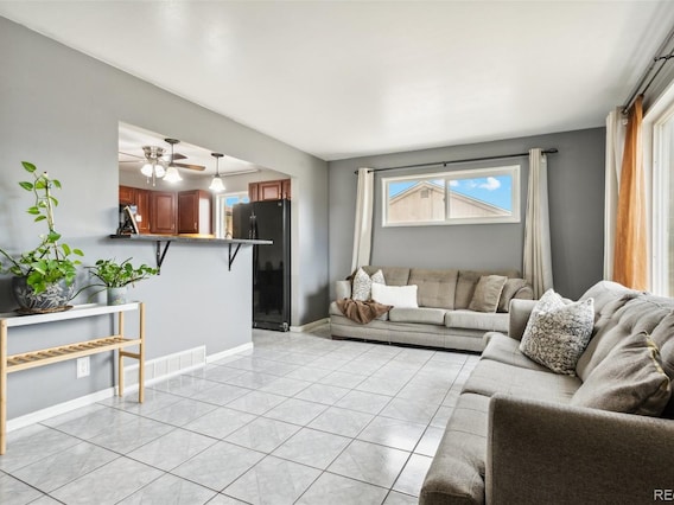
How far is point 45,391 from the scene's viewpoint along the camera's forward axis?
2.48 m

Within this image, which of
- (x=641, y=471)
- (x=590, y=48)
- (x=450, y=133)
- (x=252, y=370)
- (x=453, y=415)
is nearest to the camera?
(x=641, y=471)

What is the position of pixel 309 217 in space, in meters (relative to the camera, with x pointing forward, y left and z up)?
(5.33, 0.40, 0.51)

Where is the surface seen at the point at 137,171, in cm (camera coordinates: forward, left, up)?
(581, 310, 126)

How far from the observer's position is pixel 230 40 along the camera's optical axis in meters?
2.48

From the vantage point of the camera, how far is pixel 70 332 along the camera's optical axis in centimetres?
261

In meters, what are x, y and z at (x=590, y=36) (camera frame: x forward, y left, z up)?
(2.33, -1.67, 1.42)

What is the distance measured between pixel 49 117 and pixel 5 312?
4.17 ft

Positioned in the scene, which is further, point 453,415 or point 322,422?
point 322,422

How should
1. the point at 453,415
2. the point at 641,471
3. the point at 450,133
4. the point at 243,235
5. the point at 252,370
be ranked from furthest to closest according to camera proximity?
the point at 243,235 → the point at 450,133 → the point at 252,370 → the point at 453,415 → the point at 641,471

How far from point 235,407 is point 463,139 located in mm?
3970

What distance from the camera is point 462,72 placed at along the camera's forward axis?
9.42ft

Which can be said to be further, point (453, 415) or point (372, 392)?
point (372, 392)

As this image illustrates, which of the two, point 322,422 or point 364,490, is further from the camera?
point 322,422

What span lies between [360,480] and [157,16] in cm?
282

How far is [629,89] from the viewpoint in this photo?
3064 millimetres

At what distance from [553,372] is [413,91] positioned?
8.17 feet

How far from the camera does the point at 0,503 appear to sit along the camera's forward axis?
1.63m

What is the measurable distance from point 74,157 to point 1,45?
0.70 m

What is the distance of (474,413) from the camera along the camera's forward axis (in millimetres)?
1549

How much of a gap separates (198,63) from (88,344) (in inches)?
85.5

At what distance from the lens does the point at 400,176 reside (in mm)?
5272

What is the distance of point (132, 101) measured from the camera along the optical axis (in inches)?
117
